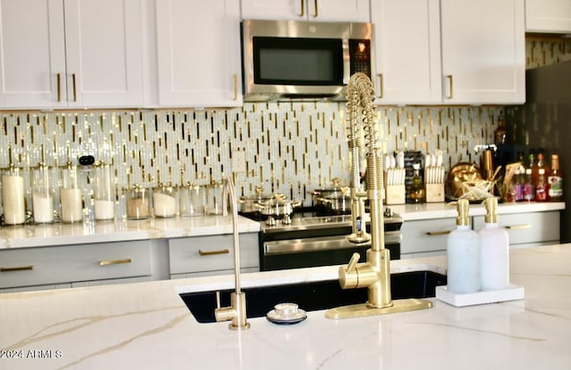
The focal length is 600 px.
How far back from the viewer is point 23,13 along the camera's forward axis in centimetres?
293

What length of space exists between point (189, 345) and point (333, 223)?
198 cm

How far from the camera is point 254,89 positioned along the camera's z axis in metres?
3.13

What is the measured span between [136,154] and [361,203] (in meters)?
2.30

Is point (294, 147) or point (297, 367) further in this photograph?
point (294, 147)

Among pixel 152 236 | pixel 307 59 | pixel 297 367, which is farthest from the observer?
pixel 307 59

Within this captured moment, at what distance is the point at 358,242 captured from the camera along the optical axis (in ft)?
4.34

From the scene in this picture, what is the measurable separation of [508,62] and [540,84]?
0.25m

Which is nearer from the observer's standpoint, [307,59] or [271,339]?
[271,339]

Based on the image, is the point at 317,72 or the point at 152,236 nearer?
the point at 152,236

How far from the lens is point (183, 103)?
311 centimetres

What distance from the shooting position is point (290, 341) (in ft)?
3.65

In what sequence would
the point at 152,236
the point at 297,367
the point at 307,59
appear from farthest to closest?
1. the point at 307,59
2. the point at 152,236
3. the point at 297,367

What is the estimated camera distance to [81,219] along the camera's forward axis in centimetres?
323

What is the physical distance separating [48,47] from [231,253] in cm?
135

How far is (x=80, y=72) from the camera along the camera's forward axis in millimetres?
2988

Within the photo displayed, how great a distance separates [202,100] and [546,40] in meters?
2.48

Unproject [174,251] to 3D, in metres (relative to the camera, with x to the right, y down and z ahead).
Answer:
(-0.52, 0.31, 2.80)

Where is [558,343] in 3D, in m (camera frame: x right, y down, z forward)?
(0.48, 0.28, 1.06)

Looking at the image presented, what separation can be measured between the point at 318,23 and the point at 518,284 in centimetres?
211

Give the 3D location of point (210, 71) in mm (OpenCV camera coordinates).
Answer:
(-391, -592, 3137)

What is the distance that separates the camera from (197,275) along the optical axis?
2824 millimetres

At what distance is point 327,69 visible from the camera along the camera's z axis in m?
3.29
